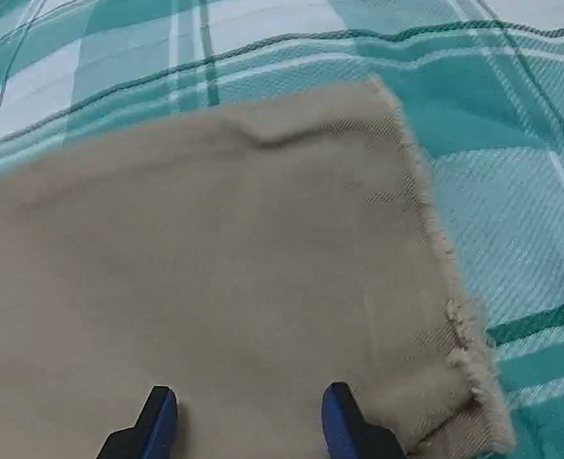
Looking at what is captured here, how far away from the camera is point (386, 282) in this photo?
0.14m

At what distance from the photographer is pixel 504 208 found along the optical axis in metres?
0.15

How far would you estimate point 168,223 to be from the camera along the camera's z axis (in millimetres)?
160

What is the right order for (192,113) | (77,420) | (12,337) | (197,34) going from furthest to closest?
1. (197,34)
2. (192,113)
3. (12,337)
4. (77,420)

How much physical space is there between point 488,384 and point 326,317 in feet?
0.20

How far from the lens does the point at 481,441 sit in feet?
0.35

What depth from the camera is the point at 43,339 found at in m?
0.14

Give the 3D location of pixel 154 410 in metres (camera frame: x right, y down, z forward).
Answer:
(-0.035, 0.049, 0.097)

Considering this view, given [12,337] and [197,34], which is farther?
[197,34]

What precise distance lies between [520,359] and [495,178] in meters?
0.08

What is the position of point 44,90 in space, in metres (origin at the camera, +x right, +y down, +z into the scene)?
(-0.163, -0.107, 0.234)

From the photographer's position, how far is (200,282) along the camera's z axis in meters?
0.15

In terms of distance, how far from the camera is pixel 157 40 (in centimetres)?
23.1

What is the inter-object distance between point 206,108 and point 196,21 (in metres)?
0.09

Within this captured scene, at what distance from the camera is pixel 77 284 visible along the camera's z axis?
15.2 centimetres

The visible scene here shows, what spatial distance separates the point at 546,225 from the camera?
139 millimetres

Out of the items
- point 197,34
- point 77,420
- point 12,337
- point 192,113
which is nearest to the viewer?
point 77,420

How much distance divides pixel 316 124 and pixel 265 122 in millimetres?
23

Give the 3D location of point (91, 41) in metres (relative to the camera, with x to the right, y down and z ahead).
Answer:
(-0.136, -0.148, 0.251)

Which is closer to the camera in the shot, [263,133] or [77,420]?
[77,420]

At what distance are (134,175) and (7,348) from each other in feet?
0.33

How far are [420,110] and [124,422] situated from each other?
0.596 ft

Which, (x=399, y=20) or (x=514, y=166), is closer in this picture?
(x=514, y=166)
